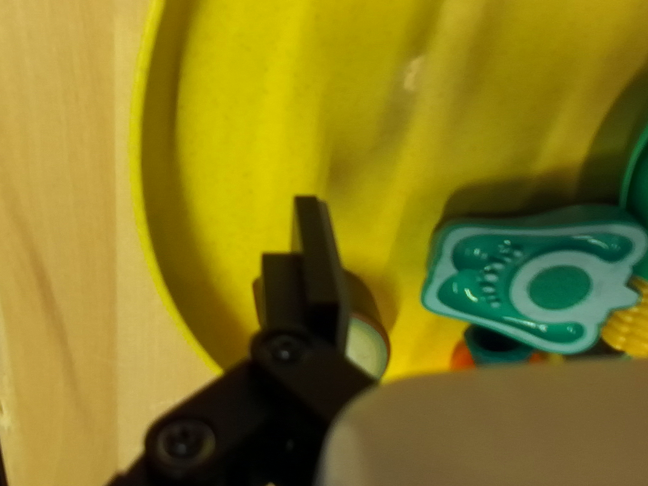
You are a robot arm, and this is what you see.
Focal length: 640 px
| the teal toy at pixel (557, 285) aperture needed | 0.055 m. |
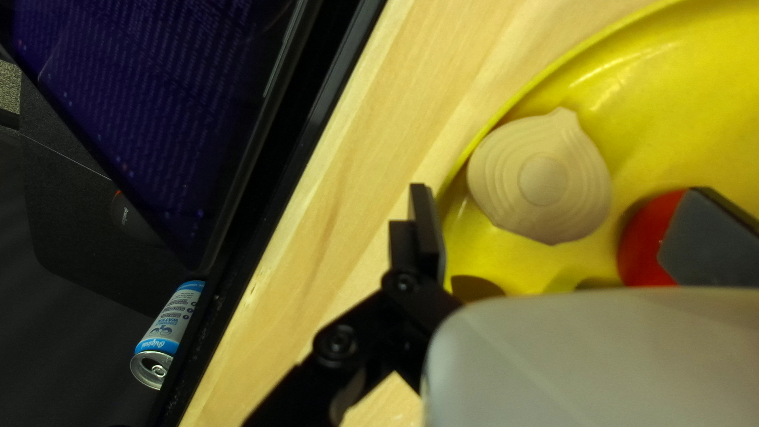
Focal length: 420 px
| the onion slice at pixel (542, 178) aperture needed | 0.050 m. |
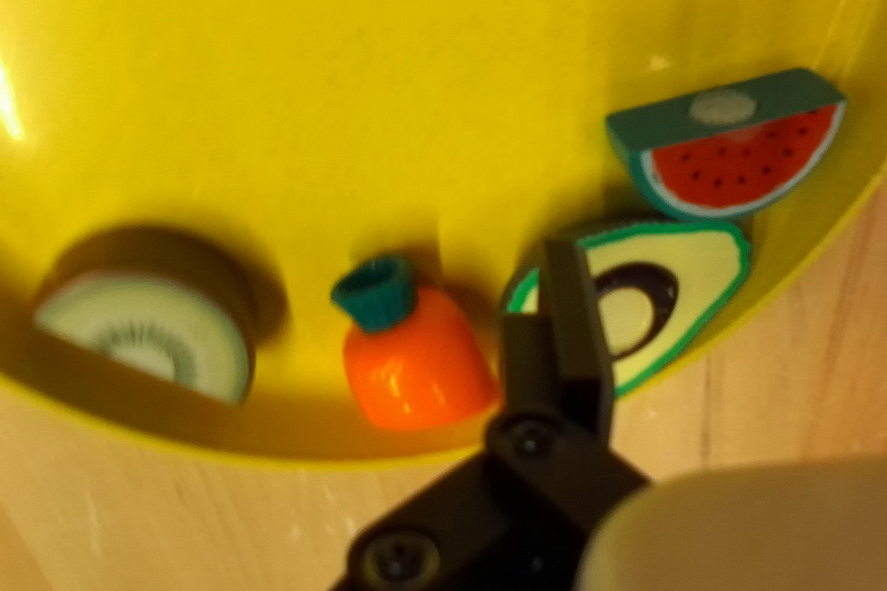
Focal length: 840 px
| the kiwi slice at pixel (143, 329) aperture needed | 0.045 m. |
